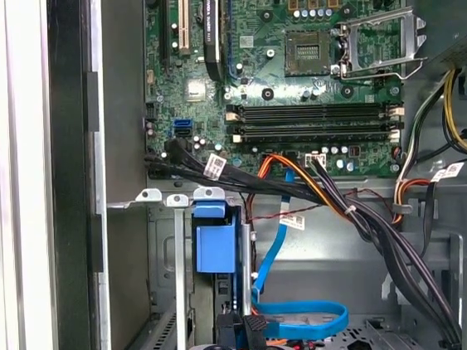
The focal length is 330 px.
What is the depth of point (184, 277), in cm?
19.0
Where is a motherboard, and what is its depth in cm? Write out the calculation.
Position in the image: (245, 82)
Edges: (146, 88), (401, 88)
Size in the image = 401 - 146 = 255 px
True size ≈ 24.6 cm
Depth = focal length · true size / size in the image = 330 · 24.6 / 255 = 31.8 cm
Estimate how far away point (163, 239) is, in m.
0.343
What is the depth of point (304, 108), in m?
0.311
